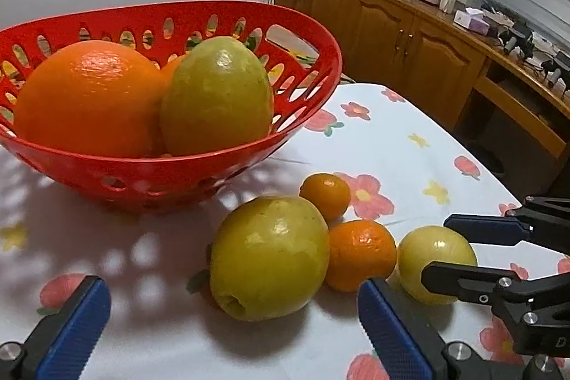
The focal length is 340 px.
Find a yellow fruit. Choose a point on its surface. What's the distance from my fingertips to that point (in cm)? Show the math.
Where the fingertips would meet: at (234, 275), depth ≈ 13.1 cm
Yellow fruit: at (270, 249), depth ≈ 14.1 cm
Forward = object depth - fingertip depth = 14.1 - 13.1 = 1.0 cm
Right of the fingertips ≈ 1.5 cm
Down from the fingertips ≈ -0.8 cm
Total distance = sqrt(forward^2 + right^2 + down^2) = sqrt(1.0^2 + 1.5^2 + (-0.8)^2) = 2.0 cm
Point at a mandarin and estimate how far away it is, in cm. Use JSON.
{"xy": [92, 99], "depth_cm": 15.2}
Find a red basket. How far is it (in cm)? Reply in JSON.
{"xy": [135, 185], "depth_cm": 14.1}
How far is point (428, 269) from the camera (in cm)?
15.0
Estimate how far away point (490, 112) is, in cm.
127.0
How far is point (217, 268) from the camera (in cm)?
15.0
